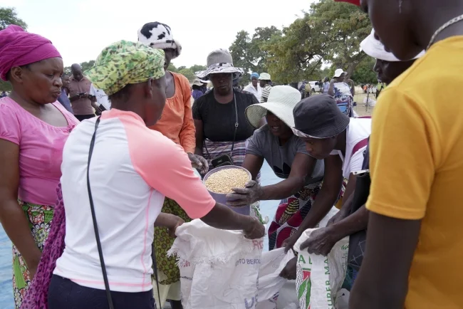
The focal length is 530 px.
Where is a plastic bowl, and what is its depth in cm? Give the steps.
Pixel: (224, 196)
Opposite edges: (214, 169), (246, 215)
Size in the image = √((246 - 214)² + (215 - 169)²) = 56 px
True size ≈ 27.3 cm
Distance = focal length × true size / size in the image = 530 × 27.3 / 56 = 258.4 cm
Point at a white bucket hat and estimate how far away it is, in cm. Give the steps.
Pixel: (379, 49)
Opposite edges: (360, 43), (417, 58)
Size in the image = √((417 - 360)² + (58 - 43)²) = 59 px
True size ≈ 23.9 cm
Distance = focal length × true size / size in the image = 530 × 23.9 / 59 = 214.7 cm
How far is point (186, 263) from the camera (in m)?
2.644
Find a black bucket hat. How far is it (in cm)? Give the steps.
Pixel: (319, 117)
Opposite edges: (294, 117), (350, 119)
Size in the image = √((350 - 294)² + (119 - 117)²) = 56 px
True size ≈ 26.3 cm
Distance = focal length × true size / size in the image = 530 × 26.3 / 56 = 248.9 cm
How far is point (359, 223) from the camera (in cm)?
219.0
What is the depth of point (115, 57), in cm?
196.2
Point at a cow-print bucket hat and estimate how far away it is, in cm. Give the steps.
Pixel: (159, 37)
Opposite edges: (140, 28), (181, 48)
Size in the image = √((181 - 140)² + (48 - 28)²) = 46 px
True size ≈ 25.9 cm
Distance = focal length × true size / size in the image = 530 × 25.9 / 46 = 298.4 cm
